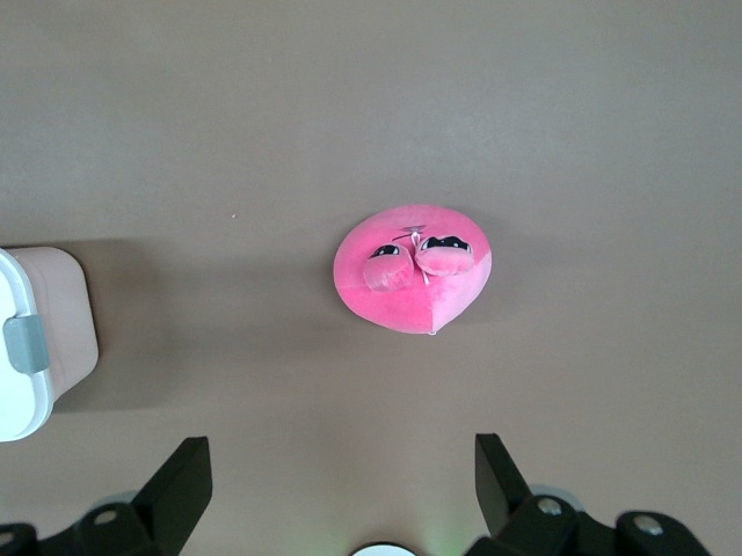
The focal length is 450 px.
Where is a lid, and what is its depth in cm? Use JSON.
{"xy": [27, 394], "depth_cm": 49.3}
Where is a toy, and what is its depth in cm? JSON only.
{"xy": [413, 265], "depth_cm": 44.5}
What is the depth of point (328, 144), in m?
0.591
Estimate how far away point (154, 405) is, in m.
0.675
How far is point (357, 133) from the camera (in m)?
0.587
